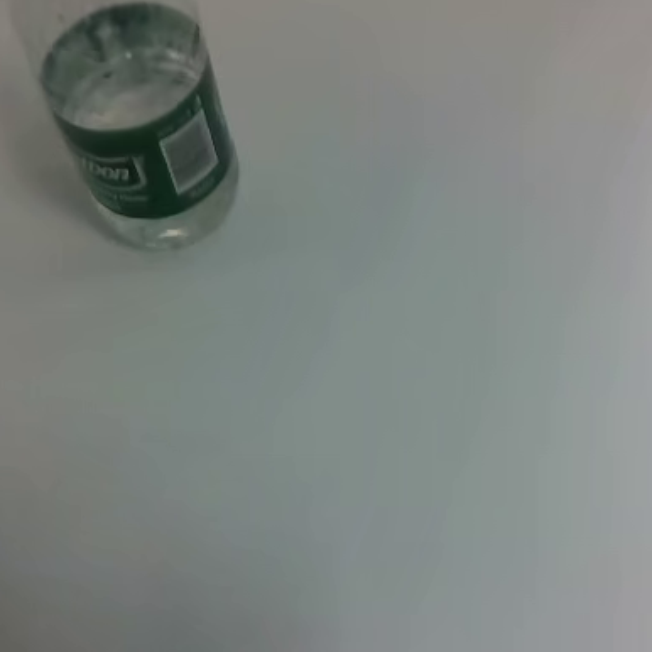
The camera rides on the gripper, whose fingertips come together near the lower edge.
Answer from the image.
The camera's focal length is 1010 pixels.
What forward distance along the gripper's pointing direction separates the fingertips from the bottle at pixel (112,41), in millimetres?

I'd say 262 millimetres.

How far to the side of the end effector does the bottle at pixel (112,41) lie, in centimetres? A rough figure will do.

8 centimetres to the left, more or less.

